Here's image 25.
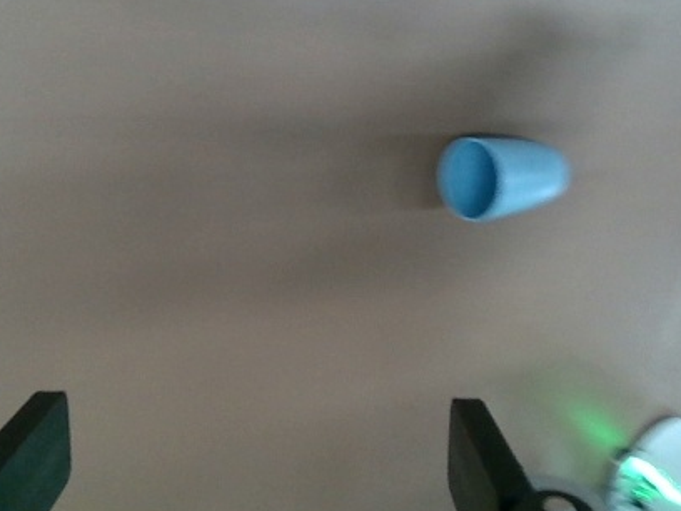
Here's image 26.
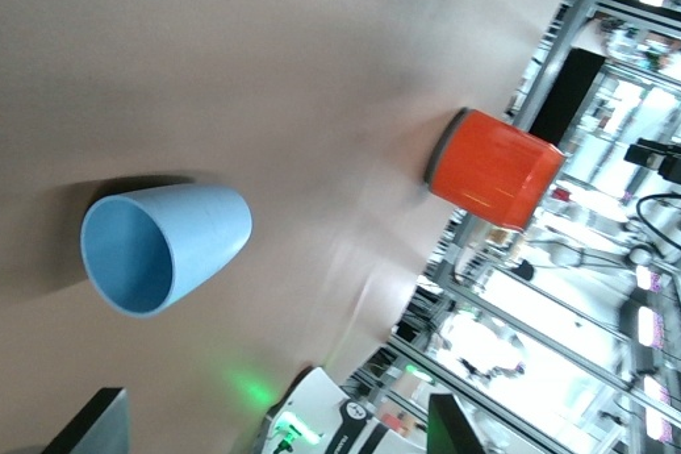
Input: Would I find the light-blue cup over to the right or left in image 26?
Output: Left.
